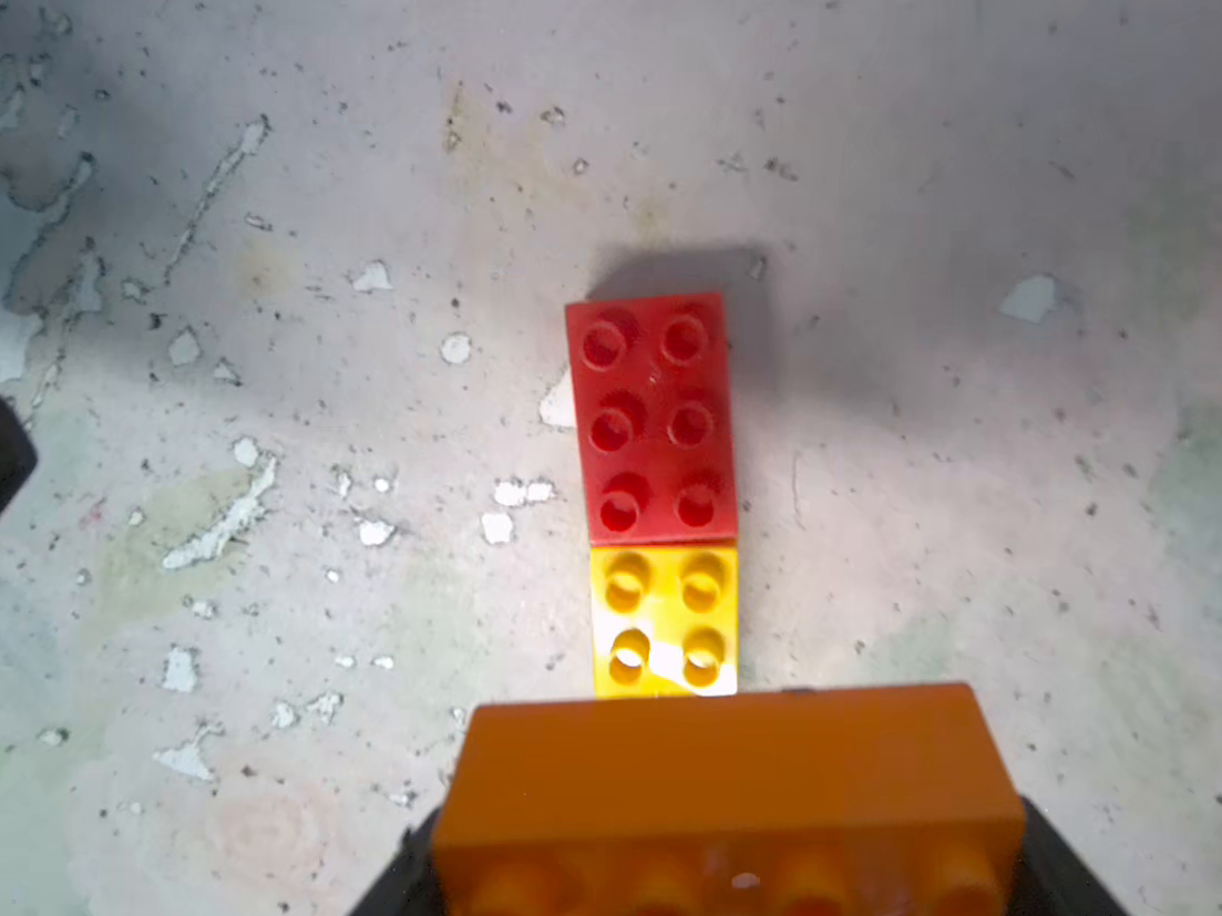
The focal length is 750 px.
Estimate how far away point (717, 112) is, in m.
0.162
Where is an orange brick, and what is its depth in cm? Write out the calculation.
Pixel: (733, 855)
Opposite edges: (438, 879), (1017, 857)
Size in pixels = sqrt((1017 - 438)**2 + (879 - 857)**2) = 579 px
Real size ~ 6.3 cm
Distance from the camera = focal length * real size / size in pixels = 750 * 6.3 / 579 = 8.2 cm
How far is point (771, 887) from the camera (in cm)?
8.0
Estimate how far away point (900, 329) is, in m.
0.168
